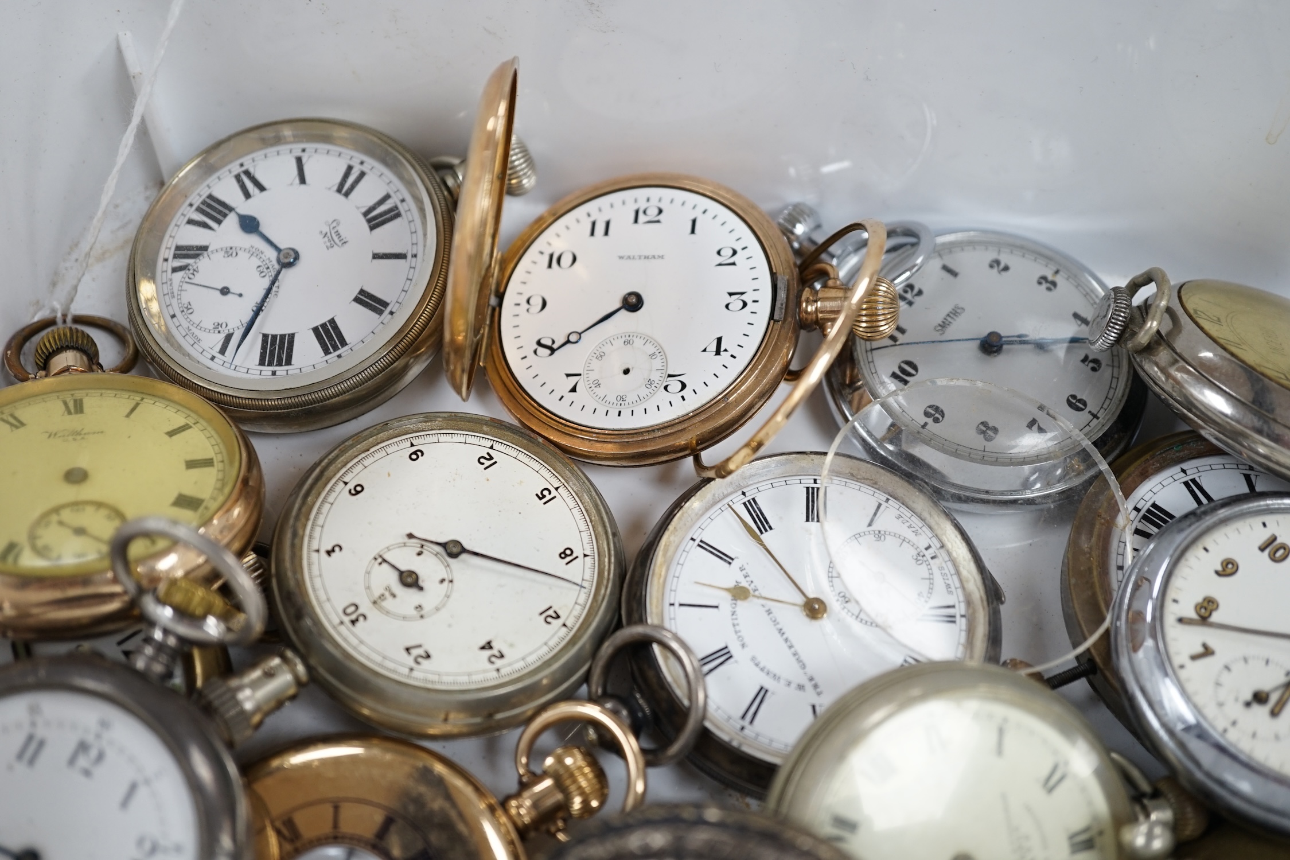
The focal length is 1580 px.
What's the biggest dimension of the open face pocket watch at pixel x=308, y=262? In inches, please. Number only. 2.7
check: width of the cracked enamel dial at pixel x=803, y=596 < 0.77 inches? No
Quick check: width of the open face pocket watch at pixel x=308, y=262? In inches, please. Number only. 1.9
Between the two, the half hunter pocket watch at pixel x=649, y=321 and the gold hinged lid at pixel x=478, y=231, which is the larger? half hunter pocket watch
